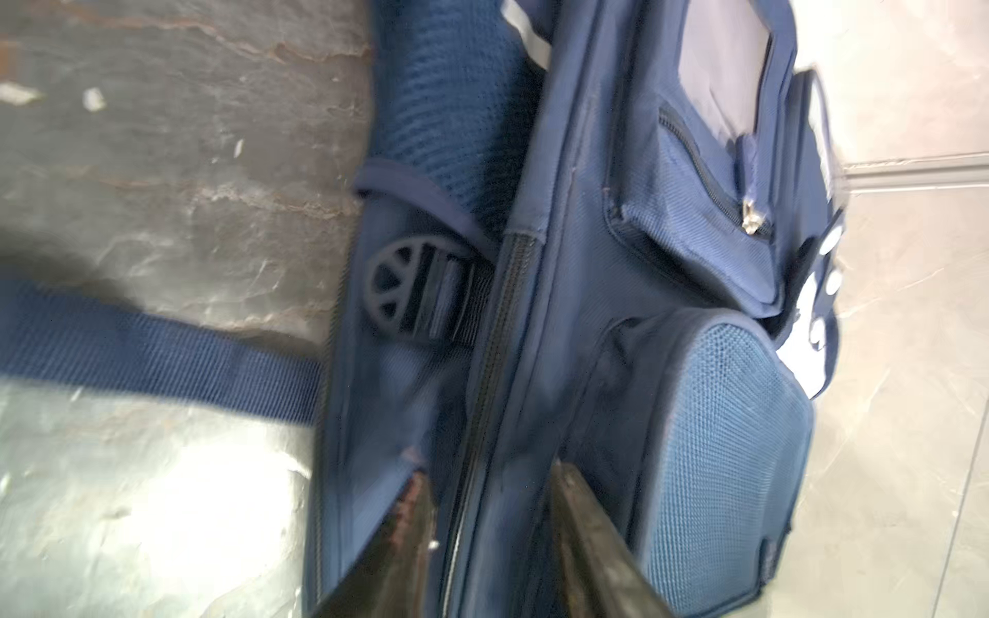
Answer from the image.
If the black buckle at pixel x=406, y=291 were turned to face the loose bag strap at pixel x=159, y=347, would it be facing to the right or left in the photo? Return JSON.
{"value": "left"}

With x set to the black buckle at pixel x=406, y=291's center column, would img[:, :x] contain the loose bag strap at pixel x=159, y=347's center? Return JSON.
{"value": "yes"}

